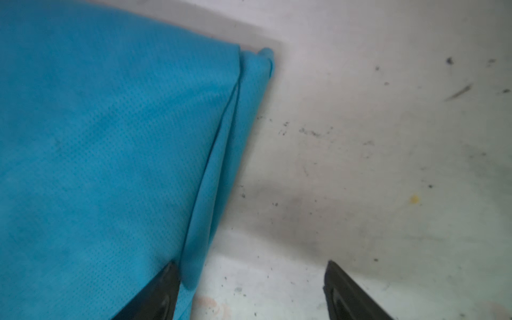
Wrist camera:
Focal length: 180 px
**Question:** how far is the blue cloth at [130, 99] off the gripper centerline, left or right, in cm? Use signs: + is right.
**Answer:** -5

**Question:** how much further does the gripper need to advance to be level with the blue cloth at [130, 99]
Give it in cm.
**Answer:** 2

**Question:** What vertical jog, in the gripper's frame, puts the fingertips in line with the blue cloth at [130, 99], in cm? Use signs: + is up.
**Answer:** 8

